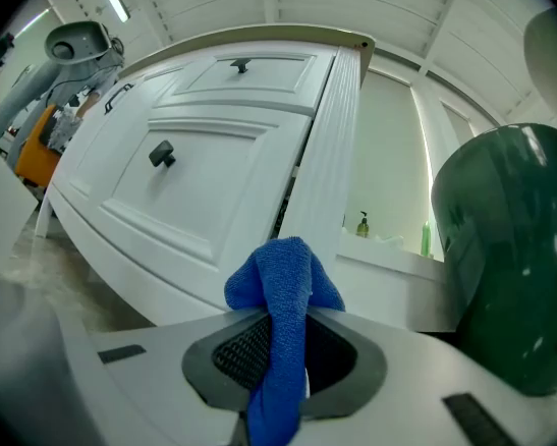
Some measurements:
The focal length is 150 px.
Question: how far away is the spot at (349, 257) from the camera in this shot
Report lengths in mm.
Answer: Around 548 millimetres.

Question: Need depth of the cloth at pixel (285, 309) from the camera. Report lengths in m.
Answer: Roughly 0.086 metres.

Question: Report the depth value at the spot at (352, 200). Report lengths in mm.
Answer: Roughly 810 millimetres from the viewpoint.

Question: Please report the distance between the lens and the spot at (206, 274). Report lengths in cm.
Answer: I'd say 12.2 centimetres.

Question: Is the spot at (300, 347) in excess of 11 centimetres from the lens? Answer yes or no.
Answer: No.

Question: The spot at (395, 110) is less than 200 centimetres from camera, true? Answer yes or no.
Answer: Yes.

